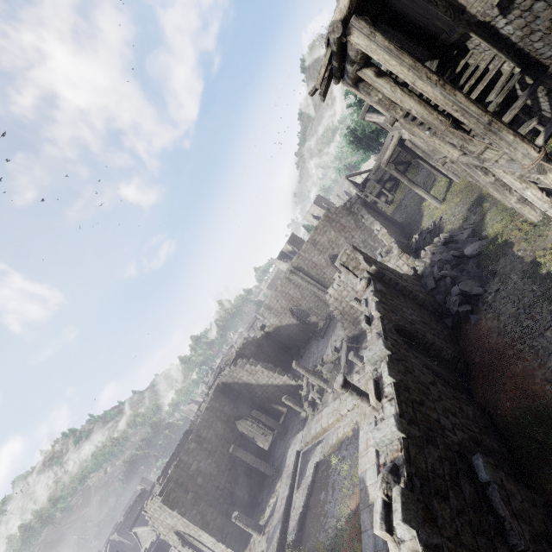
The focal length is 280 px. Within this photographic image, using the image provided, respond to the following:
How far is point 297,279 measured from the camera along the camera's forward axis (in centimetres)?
3025

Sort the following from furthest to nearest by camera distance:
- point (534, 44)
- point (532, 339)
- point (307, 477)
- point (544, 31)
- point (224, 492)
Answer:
point (224, 492) > point (307, 477) > point (532, 339) > point (534, 44) > point (544, 31)

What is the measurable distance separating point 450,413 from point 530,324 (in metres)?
4.36

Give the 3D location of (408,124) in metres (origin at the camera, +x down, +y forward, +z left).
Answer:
(-5.59, 10.19, -4.89)

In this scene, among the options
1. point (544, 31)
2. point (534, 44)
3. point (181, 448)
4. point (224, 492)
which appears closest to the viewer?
point (544, 31)

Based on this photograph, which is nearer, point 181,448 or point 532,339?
point 532,339

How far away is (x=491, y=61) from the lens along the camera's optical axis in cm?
795

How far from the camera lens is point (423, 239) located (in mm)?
19094

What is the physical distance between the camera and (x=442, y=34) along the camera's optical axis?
846 cm

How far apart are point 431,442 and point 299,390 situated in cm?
1877

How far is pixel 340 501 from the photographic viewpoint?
1297 centimetres

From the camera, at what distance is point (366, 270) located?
12297 millimetres

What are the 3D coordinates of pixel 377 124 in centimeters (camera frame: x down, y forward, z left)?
(-1126, 2053, -754)

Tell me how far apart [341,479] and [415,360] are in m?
9.52

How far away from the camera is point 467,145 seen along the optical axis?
8125 millimetres

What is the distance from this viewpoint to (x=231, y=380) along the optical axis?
2662cm

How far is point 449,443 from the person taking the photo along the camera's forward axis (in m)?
6.13

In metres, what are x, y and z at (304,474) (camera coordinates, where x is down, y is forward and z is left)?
(12.66, 17.58, -1.79)

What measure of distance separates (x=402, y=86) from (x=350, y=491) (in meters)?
16.1

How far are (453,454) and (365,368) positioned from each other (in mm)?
12085

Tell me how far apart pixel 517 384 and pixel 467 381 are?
6.29 ft

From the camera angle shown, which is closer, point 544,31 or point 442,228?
point 544,31

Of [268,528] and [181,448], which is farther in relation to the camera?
[181,448]
